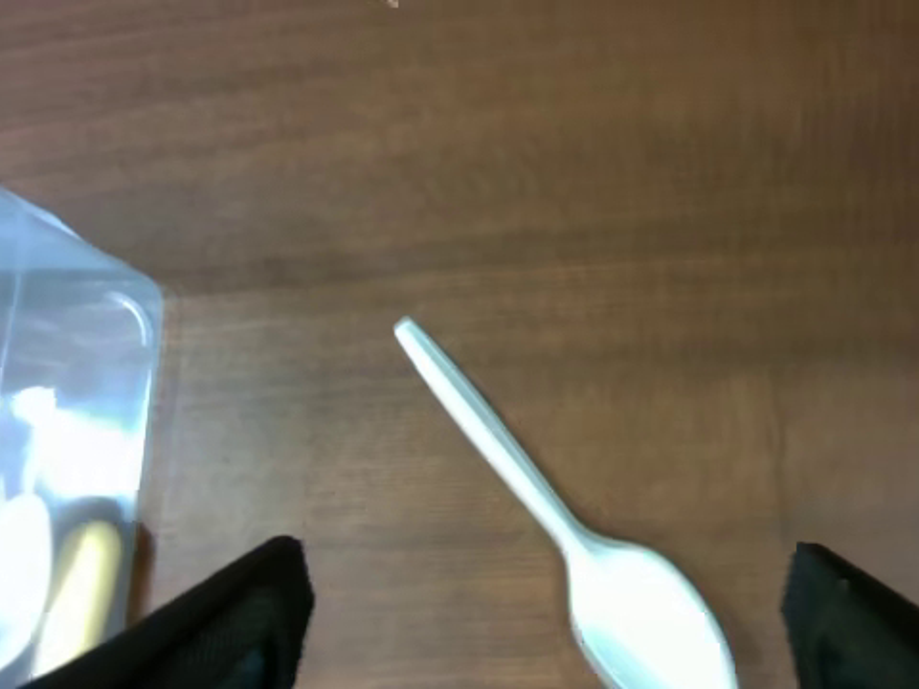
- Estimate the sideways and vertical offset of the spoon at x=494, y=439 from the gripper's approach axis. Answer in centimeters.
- Shift 1.9 centimeters left and 5.1 centimeters down.
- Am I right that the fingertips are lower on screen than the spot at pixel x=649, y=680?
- No.
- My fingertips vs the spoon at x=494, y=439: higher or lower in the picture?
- The fingertips are lower in the picture.
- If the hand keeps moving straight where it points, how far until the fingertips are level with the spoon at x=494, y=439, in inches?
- Approximately 4.4 inches.
